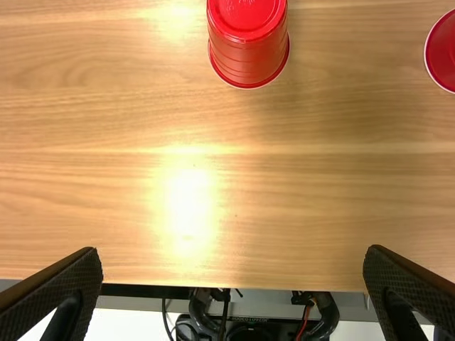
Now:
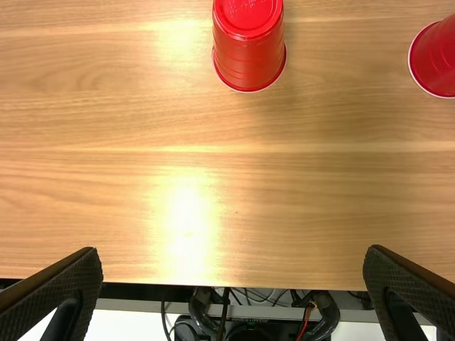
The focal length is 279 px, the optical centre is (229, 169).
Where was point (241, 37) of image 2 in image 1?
[239, 39]
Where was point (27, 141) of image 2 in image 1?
[15, 142]
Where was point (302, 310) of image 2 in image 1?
[302, 307]
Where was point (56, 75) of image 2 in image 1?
[39, 70]
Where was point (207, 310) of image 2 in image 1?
[207, 309]
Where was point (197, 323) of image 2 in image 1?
[198, 324]
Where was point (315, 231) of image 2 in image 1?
[316, 234]
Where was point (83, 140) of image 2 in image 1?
[74, 140]
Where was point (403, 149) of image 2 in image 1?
[412, 150]
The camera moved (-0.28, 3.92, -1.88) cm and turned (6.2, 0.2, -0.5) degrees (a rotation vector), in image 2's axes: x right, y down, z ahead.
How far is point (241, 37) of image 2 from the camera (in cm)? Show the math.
Same point in image 1: (239, 39)
Lens distortion: small
Without the rotation = (239, 39) rotated by (-6.2, -0.2, 0.5) degrees = (239, 74)
Parallax in y = 74 - 37 = 37 px
Pixels from centre = 74 - 169 = -95 px
Depth = (focal length * move down - pixels from centre * move ahead) / parallax = (279 * 3.92 - (-95) * (-1.88)) / 37 = (1093.68 - 178.6) / 37 = 915.08 / 37 = 24.7 cm
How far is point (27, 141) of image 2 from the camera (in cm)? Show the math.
Same point in image 1: (15, 142)
Lens distortion: small
Without the rotation = (15, 142) rotated by (-6.2, -0.2, 0.5) degrees = (15, 170)
Parallax in y = 170 - 141 = 29 px
Pixels from centre = 170 - 169 = 1 px
Depth = (focal length * move down - pixels from centre * move ahead) / parallax = (279 * 3.92 - 1 * (-1.88)) / 29 = (1093.68 - (-1.88)) / 29 = 1095.56 / 29 = 37.8 cm
